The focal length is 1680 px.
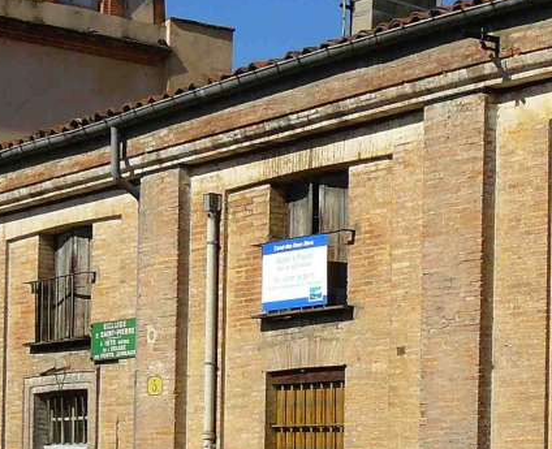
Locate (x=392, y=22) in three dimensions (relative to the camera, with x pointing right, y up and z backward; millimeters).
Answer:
(1081, 1876, -15845)

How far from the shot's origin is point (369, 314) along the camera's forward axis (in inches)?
647

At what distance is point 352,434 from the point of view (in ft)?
53.8

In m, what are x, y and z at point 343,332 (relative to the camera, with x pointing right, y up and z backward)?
(0.66, -1.07, -16.70)

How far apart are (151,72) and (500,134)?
2065 centimetres

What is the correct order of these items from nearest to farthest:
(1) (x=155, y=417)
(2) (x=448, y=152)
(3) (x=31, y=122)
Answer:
(2) (x=448, y=152) < (1) (x=155, y=417) < (3) (x=31, y=122)

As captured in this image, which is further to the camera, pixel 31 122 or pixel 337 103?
pixel 31 122

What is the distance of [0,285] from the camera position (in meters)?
22.0

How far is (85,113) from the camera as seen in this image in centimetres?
3401

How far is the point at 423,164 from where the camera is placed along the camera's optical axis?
1575cm

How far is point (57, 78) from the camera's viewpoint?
33.6 m

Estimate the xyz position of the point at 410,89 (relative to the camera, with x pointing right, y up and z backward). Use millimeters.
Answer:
(1251, 1258, -15827)

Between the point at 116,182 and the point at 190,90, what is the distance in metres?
1.87

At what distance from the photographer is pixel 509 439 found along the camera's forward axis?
14785 millimetres

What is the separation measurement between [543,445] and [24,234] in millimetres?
9173

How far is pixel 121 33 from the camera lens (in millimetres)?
34553

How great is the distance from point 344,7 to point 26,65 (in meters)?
12.7

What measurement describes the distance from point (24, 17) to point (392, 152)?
18.2 m

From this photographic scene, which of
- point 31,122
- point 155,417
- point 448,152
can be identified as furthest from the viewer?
point 31,122

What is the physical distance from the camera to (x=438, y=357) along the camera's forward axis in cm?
1525

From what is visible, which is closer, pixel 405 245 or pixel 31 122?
pixel 405 245

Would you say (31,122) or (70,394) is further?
(31,122)

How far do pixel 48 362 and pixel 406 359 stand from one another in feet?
21.9
